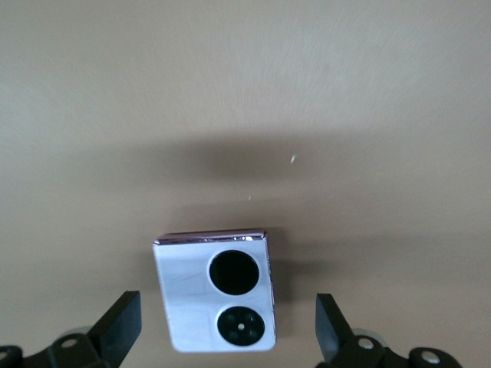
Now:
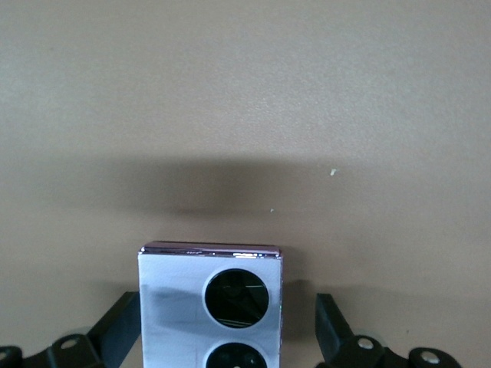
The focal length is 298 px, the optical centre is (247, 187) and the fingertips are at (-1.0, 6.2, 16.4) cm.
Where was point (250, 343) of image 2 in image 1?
[249, 306]
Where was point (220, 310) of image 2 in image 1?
[223, 282]
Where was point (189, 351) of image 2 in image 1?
[203, 316]
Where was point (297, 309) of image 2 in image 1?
[285, 275]
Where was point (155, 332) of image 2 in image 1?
[174, 304]
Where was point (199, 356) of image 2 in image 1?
[211, 319]
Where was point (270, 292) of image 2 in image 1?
[259, 265]
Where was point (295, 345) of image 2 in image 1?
[286, 304]
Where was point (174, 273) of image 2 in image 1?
[183, 258]
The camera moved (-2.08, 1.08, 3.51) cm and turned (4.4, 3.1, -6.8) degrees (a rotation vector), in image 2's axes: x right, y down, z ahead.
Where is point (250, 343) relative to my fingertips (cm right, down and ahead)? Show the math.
Same point in image 1: (249, 306)
Lens distortion: small
With the camera's turn undone = (249, 306) rotated by (-4.4, -3.1, 6.8) degrees = (217, 332)
Shift in x = 217 - 250 = -33 px
Pixels from centre = 217 - 247 = -30 px
Depth = (focal length × move right - pixels from centre × move ahead) / shift = (298 × (-2.08) - (-30) × 3.51) / (-33) = (-619.84 - (-105.3)) / (-33) = -514.54 / (-33) = 15.6 cm
Right of the camera = (x - centre x) × depth / focal length = (250 - 247) × 15.6 / 298 = 0.2 cm
Down from the camera = (y - centre y) × depth / focal length = (343 - 187) × 15.6 / 298 = 8.2 cm
From the fingertips = (right, down, depth) - fingertips = (0.2, 8.2, 15.6) - (-1.0, 6.2, 16.4) = (1.2, 2.0, -0.8) cm
Is that point where the fingertips would close? no
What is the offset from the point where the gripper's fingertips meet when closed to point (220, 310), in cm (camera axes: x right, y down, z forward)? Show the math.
Same point in image 1: (223, 282)
Lens distortion: small
With the camera's turn undone = (223, 282) rotated by (-4.4, -3.1, 6.8) degrees = (193, 304)
Shift in x = 193 - 220 = -27 px
Pixels from centre = 193 - 247 = -54 px
Depth = (focal length × move right - pixels from centre × move ahead) / shift = (298 × (-2.08) - (-54) × 3.51) / (-27) = (-619.84 - (-189.54)) / (-27) = -430.3 / (-27) = 15.9 cm
Right of the camera = (x - centre x) × depth / focal length = (220 - 247) × 15.9 / 298 = -1.4 cm
Down from the camera = (y - centre y) × depth / focal length = (310 - 187) × 15.9 / 298 = 6.6 cm
From the fingertips = (right, down, depth) - fingertips = (-1.4, 6.6, 15.9) - (-1.0, 6.2, 16.4) = (-0.4, 0.4, -0.5) cm
Is that point where the fingertips would close? yes
